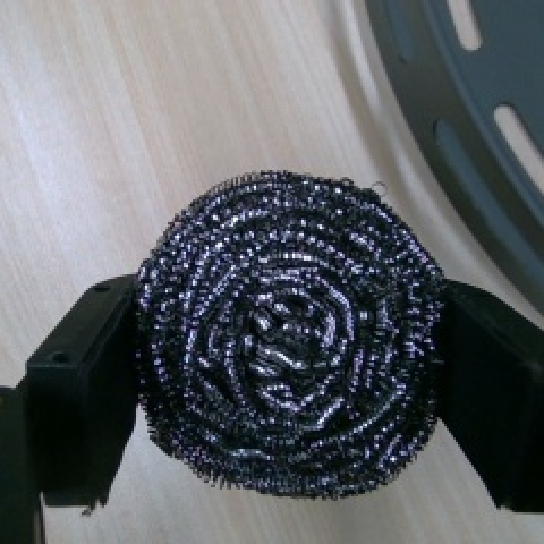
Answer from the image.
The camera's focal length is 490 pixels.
The round steel wool scourer — how wide is it in reality? -> ~4.5 cm
The round steel wool scourer is how far from the camera? -> ~7.1 cm
